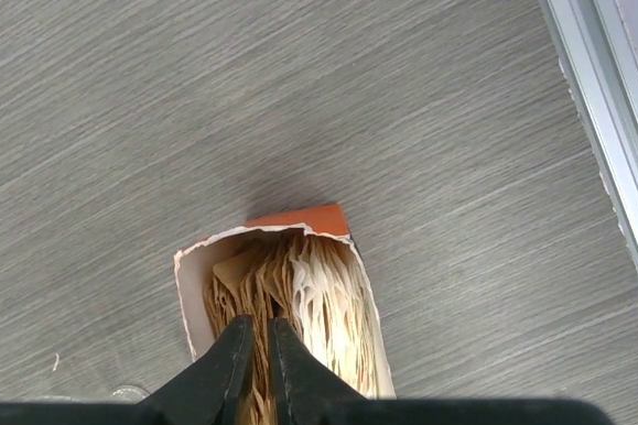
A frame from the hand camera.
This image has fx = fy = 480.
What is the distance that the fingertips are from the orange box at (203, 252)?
3 centimeters

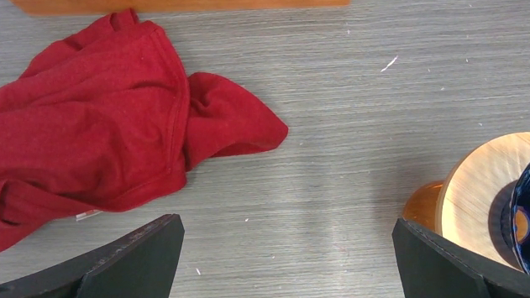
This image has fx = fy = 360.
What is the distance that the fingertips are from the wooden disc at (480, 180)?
15 centimeters

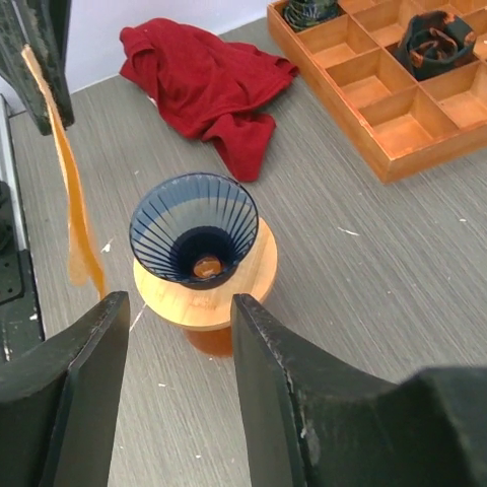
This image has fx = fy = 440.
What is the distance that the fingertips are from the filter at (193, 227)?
23 centimeters

